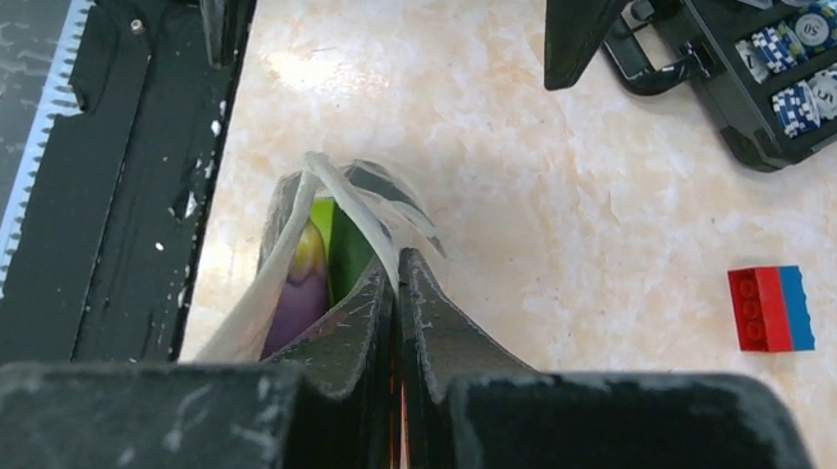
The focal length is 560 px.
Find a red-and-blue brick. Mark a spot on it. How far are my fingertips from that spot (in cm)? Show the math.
Where the fingertips would meet: pixel (398, 264), depth ≈ 14.9 cm
Red-and-blue brick: pixel (765, 286), depth ≈ 41.6 cm
Ahead = object depth - fingertip depth = 41.6 - 14.9 = 26.7 cm
Right of the fingertips ≈ 27.1 cm
Down from the fingertips ≈ 5.5 cm
Distance = sqrt(ahead^2 + right^2 + down^2) = sqrt(26.7^2 + 27.1^2 + 5.5^2) = 38.4 cm
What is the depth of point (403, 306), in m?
0.107
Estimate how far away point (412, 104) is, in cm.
44.4
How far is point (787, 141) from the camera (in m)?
0.429
